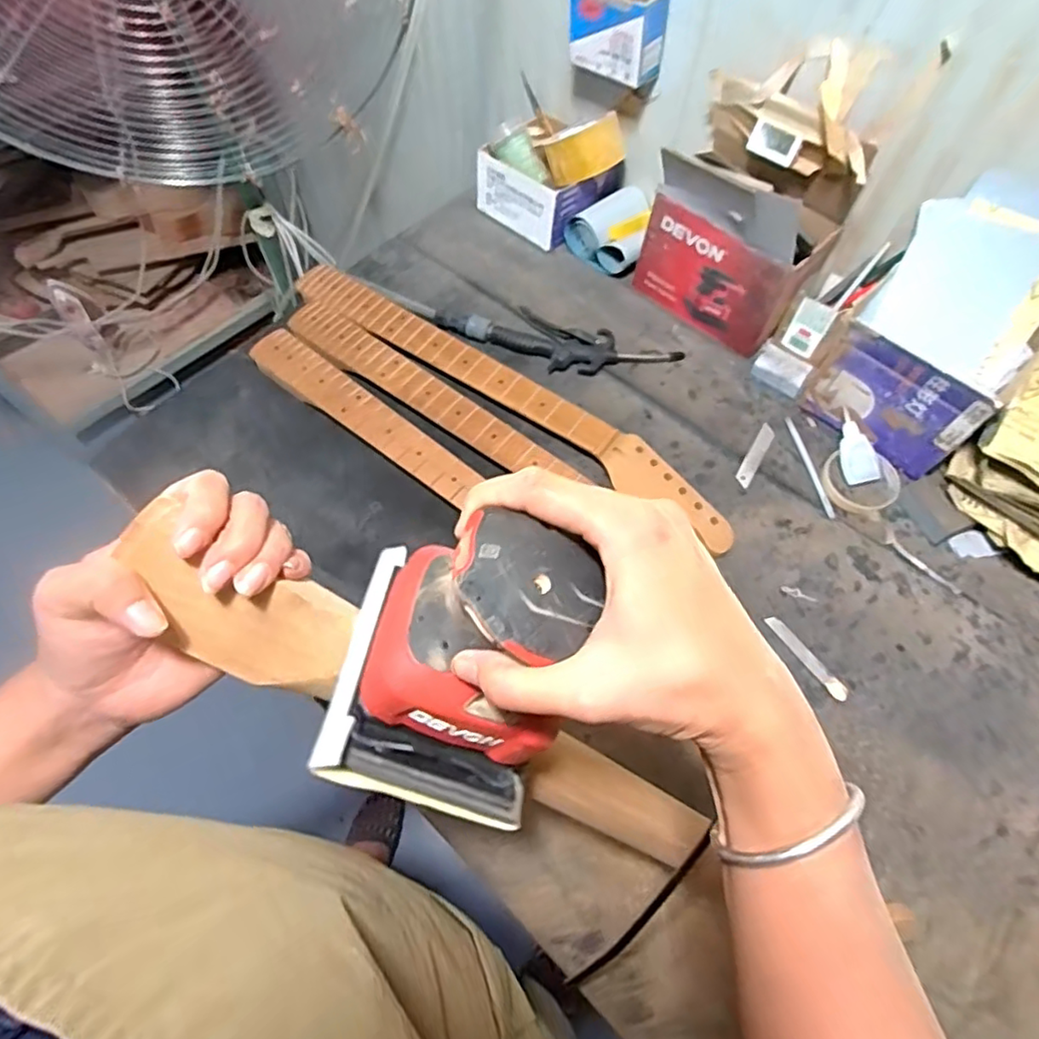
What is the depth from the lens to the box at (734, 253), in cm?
77.1
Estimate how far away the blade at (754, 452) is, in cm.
75.7
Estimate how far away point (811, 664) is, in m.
0.642
